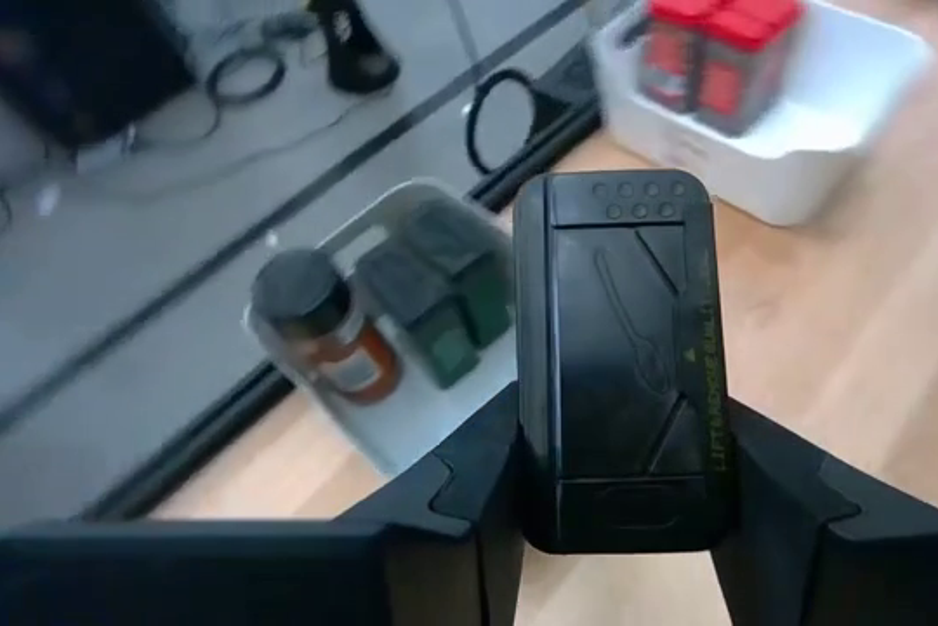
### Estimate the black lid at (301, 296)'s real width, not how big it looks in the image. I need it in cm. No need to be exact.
5

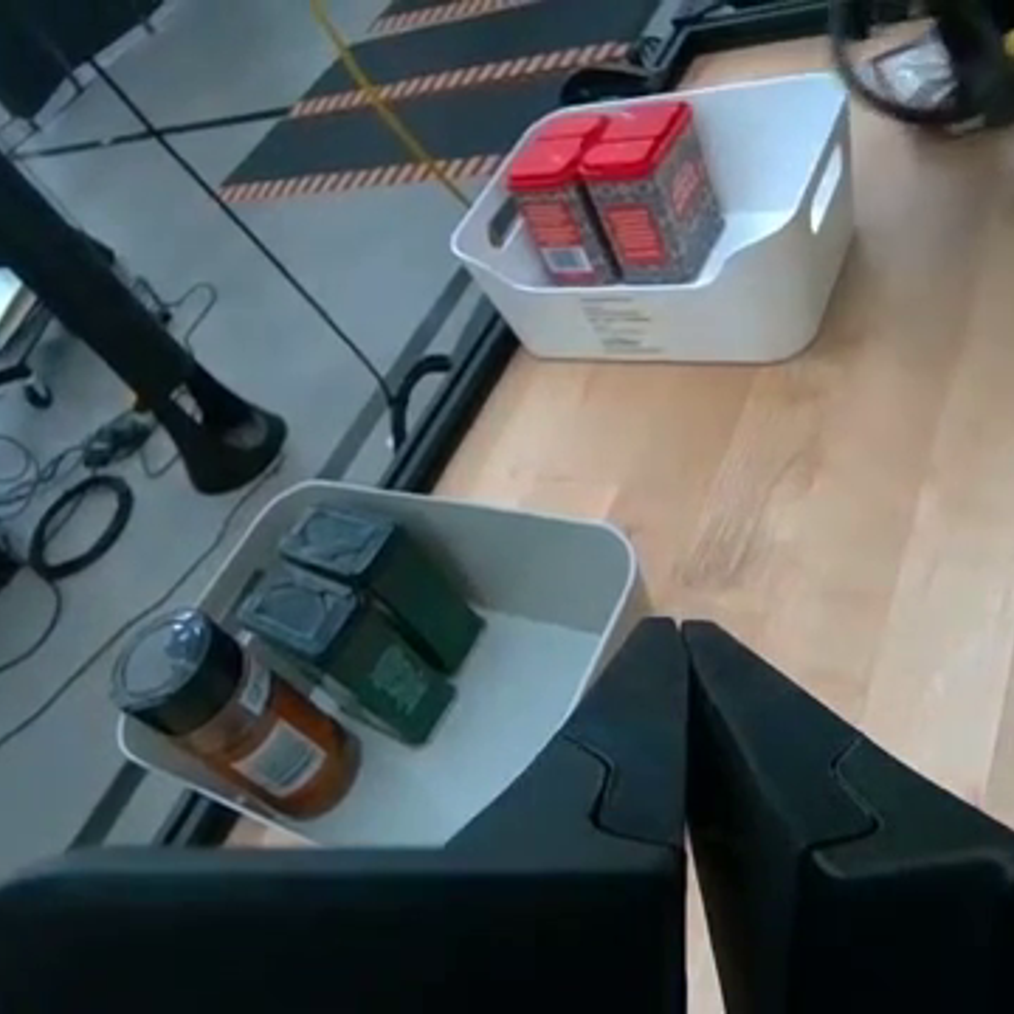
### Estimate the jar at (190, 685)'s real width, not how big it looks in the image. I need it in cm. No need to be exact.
4

